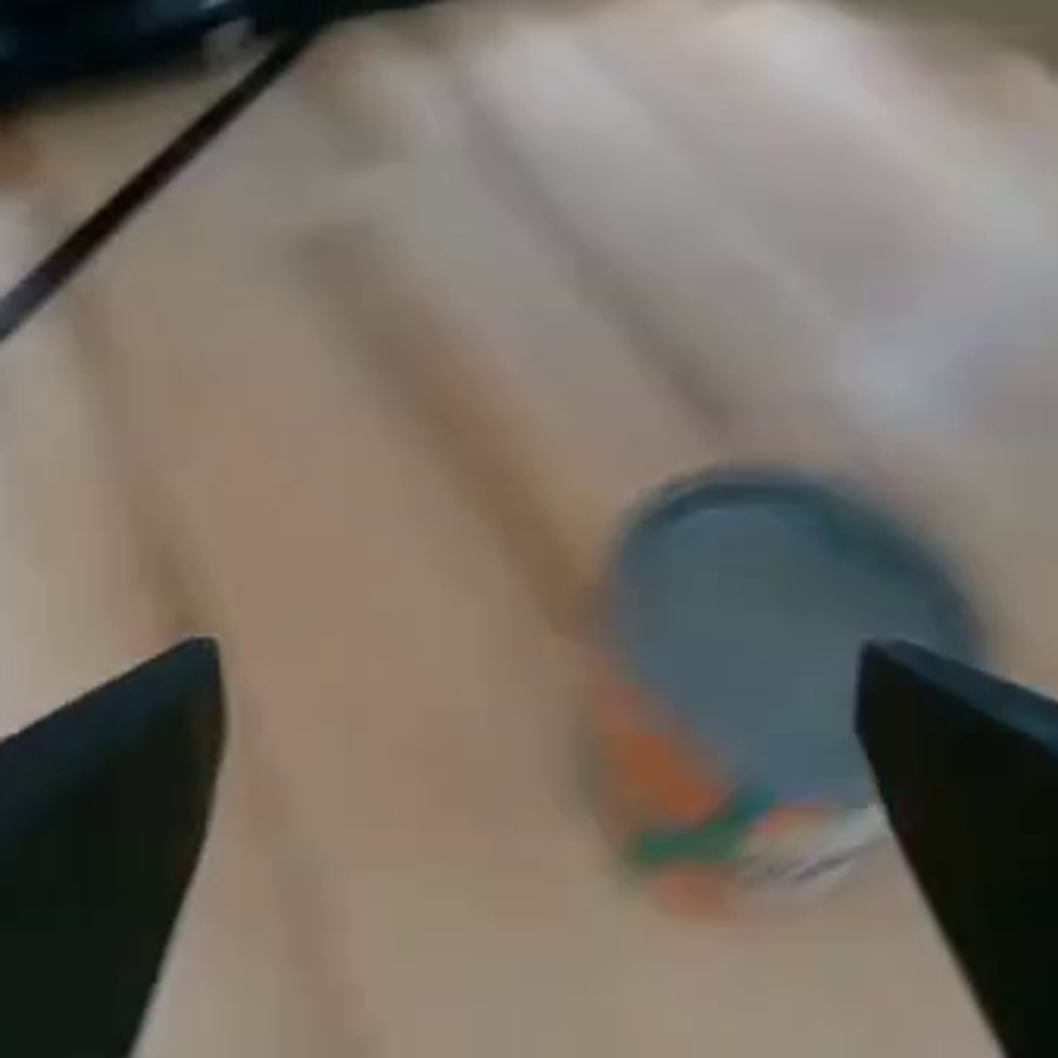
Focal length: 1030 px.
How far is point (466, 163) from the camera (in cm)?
35.2
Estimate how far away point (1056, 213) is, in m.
0.340
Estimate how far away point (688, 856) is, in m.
0.187
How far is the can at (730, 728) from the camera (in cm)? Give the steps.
Actual span ≈ 8.5 cm
Edges: (649, 888), (849, 495)
Span in pixels = sqrt((849 - 649)^2 + (888 - 495)^2) = 441 px
Distance from the camera = focal length * actual span / span in pixels = 1030 * 8.5 / 441 = 19.9 cm
